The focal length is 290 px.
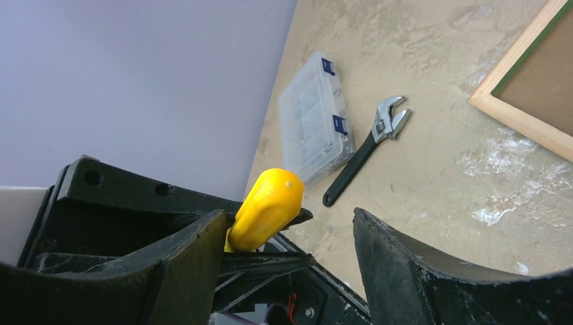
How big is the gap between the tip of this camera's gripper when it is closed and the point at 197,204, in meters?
0.049

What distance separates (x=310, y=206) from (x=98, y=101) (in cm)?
46.3

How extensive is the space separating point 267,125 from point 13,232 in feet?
1.935

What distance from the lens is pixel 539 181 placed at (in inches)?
9.18

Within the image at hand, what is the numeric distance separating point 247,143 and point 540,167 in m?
0.585

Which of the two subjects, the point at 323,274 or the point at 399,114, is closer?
the point at 399,114

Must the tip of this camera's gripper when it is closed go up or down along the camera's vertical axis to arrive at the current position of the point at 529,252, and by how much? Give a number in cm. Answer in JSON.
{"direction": "down", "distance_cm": 4.2}

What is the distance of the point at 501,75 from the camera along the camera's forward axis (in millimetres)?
258

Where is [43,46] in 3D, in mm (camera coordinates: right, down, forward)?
(-446, -215, 520)

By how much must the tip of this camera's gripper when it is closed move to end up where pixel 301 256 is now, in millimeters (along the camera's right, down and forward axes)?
(7, 21, 7)

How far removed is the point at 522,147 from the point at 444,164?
7.0 centimetres

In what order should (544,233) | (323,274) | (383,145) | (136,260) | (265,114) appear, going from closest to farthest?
(136,260)
(544,233)
(383,145)
(323,274)
(265,114)

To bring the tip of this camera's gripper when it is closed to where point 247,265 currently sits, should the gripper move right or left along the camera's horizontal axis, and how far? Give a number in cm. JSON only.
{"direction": "left", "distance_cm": 2.0}

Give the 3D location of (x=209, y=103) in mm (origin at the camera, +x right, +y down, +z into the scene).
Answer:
(-188, -143, 670)

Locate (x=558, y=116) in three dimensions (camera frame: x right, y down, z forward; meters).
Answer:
(0.205, -0.038, 0.223)

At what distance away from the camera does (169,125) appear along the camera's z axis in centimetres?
63.9

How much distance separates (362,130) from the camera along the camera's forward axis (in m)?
0.421

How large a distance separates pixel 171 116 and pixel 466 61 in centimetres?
55.6

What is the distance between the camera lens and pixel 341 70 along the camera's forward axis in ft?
1.618

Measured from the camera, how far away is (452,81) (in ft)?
1.038

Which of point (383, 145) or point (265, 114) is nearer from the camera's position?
point (383, 145)

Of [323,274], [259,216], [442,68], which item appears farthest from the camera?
[323,274]

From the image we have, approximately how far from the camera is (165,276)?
77 mm

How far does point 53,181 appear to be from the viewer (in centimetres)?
55.5

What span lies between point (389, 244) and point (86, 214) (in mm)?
139

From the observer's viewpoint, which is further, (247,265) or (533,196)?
(533,196)

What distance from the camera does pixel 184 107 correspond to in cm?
64.7
